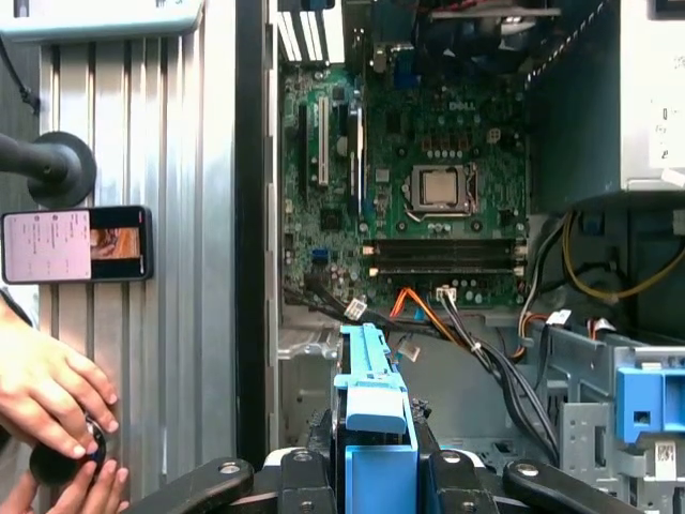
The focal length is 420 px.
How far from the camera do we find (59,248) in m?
0.445

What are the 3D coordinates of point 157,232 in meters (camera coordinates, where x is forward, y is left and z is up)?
(0.451, 0.197, 0.031)

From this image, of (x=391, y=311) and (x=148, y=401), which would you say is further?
(x=148, y=401)

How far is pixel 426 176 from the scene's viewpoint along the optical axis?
42.1cm

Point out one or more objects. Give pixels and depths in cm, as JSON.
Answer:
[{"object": "phone", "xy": [75, 244], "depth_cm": 44.4}]

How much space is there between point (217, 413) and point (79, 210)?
261 millimetres

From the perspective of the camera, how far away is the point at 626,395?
0.270m

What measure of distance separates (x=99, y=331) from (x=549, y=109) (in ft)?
1.673

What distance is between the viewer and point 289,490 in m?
0.089

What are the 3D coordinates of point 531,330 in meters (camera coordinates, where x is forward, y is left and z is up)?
(0.406, -0.182, -0.066)

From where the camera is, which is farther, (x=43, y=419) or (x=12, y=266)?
(x=12, y=266)

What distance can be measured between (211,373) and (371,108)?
323 mm

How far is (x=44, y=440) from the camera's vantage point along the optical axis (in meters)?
0.397

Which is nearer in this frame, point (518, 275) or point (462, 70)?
point (462, 70)

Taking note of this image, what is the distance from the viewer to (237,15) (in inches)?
10.74

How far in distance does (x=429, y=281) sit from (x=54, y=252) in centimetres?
39.4

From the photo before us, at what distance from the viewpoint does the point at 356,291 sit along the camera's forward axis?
42.6 centimetres

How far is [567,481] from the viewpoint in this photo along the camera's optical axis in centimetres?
9.7
